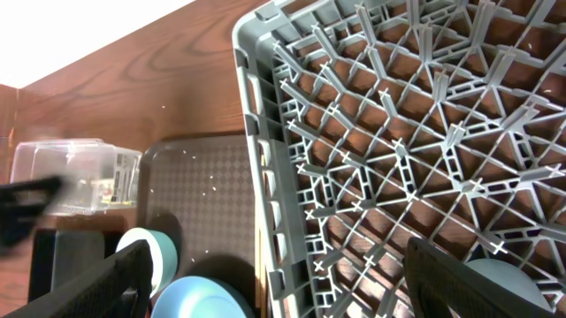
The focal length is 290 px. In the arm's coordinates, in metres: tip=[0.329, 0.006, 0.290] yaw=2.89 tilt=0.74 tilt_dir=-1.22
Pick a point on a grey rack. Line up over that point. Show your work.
Grey rack: at (302, 69)
Spot straight below the gripper: (388, 220)
Offset right in the picture ≈ -0.108 m
Offset up in the picture ≈ 0.212 m
Picture right, in the arm's axes = (cos(yaw), sin(yaw)) = (cos(2.89), sin(2.89)) = (-0.969, 0.249)
Picture up, in the arm's axes = (-sin(yaw), cos(yaw)) = (-0.249, -0.969)
Move = offset right * picture right + offset up * picture up = -0.108 * (-0.969, 0.249) + 0.212 * (-0.249, -0.969) = (0.052, -0.232) m
Target = tip + move = (0.329, 0.006) + (0.052, -0.232) = (0.381, -0.226) m
Length of the move = sqrt(0.052^2 + (-0.232)^2) = 0.238 m
Lined up already (within 0.02 m)? 0.238 >= 0.02, so no
